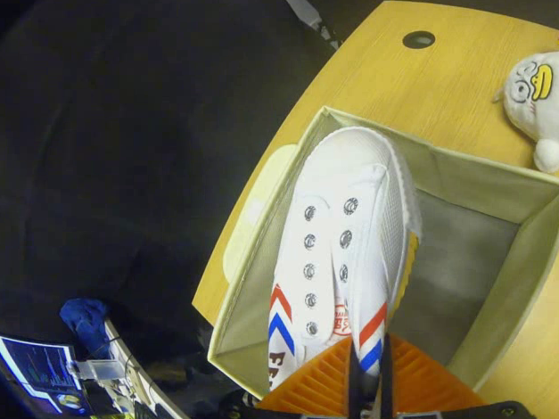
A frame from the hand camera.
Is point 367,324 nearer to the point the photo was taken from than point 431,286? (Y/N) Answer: Y
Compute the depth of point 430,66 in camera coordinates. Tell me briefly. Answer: 36.1 centimeters or so.
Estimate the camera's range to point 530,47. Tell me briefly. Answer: Depth: 25.9 centimeters.
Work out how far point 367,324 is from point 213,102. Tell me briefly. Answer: Around 81.3 centimeters.
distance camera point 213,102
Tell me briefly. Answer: Somewhere near 77.7 centimeters.
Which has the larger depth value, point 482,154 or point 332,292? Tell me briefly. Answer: Point 482,154 is further.
